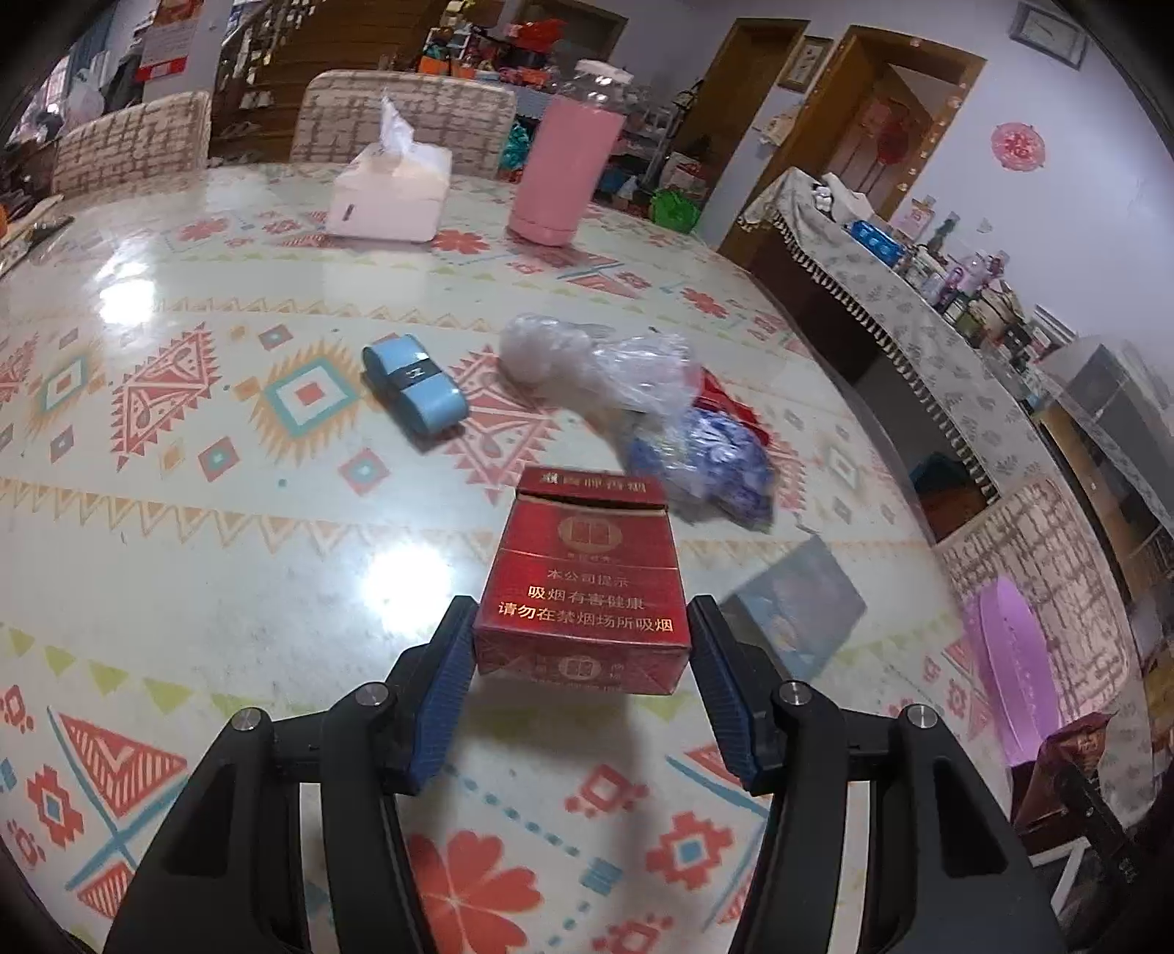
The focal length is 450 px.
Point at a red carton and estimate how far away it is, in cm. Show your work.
Pixel: (585, 601)
Opposite edges: (492, 565), (682, 591)
Size in pixels = sqrt((682 - 492)^2 + (591 - 565)^2) = 192 px
Physical size ≈ 5.0 cm
Distance = focal length * physical size / size in pixels = 450 * 5.0 / 192 = 11.7 cm
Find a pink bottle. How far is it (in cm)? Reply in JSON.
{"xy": [580, 124], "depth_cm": 28.5}
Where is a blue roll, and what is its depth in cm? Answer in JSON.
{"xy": [430, 402], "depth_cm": 19.0}
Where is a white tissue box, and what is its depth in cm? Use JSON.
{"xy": [381, 197], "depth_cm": 26.4}
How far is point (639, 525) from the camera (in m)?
0.136
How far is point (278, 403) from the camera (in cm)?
17.7
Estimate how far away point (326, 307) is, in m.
0.229
